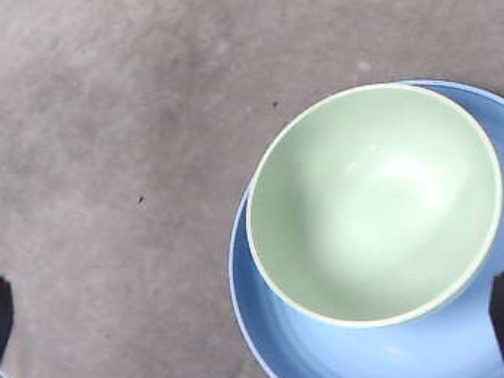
| Euclidean distance to the green bowl at (375, 211) from fingertips (mm) | 282 |
| Euclidean distance to the blue plate at (427, 374) from fingertips (mm) | 253 |
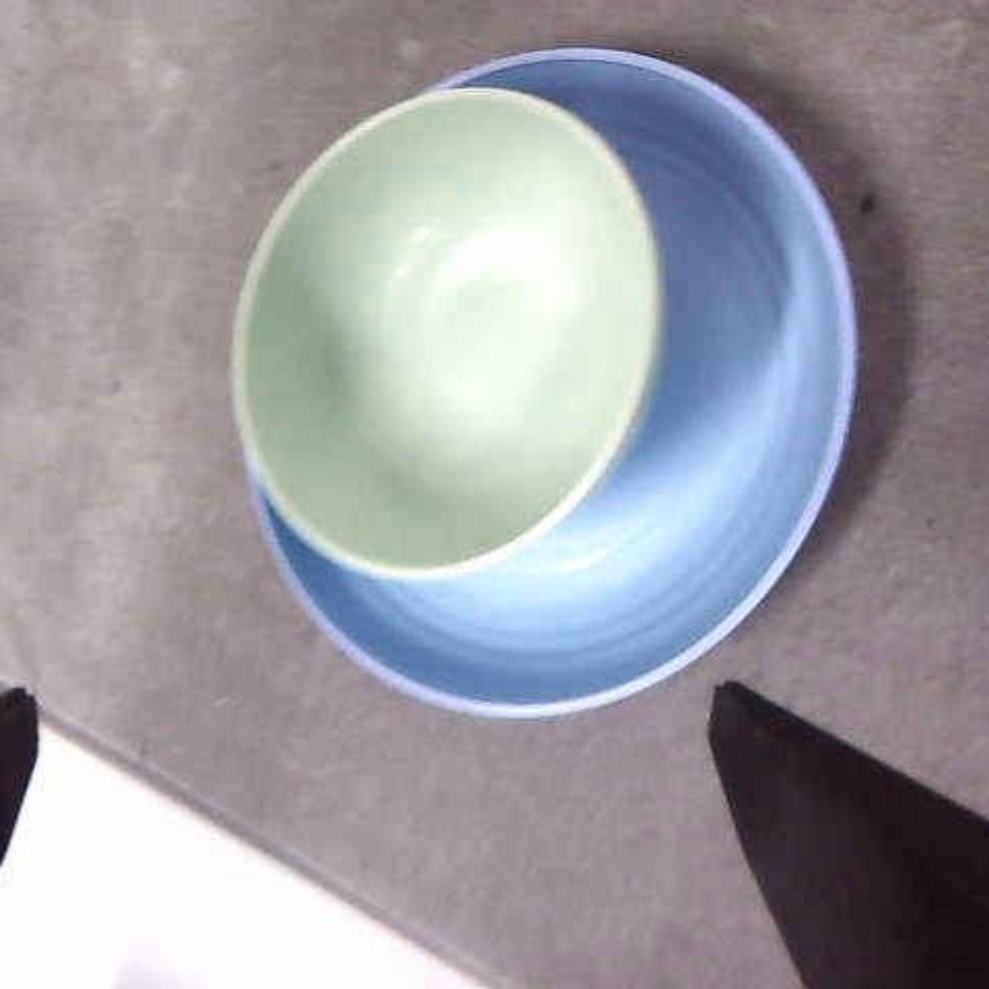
| Euclidean distance to the blue plate at (662, 561) from fingertips (mm) | 175 |
| Euclidean distance to the green bowl at (448, 320) from fingertips (mm) | 217 |
